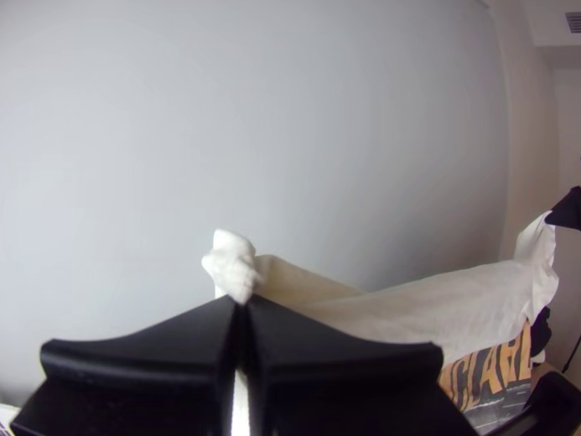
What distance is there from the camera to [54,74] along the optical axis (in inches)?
14.67

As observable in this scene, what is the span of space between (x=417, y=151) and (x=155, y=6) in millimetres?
666

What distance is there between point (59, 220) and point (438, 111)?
91.3 centimetres

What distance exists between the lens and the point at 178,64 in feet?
1.516

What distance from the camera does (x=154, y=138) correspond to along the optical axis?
478mm

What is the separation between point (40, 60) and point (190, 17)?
0.326 metres

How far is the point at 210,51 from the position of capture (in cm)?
47.4

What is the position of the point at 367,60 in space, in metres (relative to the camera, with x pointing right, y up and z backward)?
(0.186, 0.349, -0.567)

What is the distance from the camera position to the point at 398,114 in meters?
0.616

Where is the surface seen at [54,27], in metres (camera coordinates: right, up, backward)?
(-0.452, 0.405, -0.341)

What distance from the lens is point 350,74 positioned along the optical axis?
0.563m

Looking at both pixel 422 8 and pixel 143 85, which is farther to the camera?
pixel 422 8

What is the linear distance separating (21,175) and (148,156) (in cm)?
29.1

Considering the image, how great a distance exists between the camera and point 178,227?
525mm

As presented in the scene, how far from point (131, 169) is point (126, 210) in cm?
7.9

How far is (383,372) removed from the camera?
0.132ft

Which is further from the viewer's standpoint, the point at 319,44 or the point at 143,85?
the point at 319,44

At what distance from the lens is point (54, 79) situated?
37.6 centimetres

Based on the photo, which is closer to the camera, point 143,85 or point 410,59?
point 143,85

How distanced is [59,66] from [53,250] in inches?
15.16

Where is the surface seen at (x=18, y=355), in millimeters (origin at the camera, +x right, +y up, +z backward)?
(-703, -376, -442)
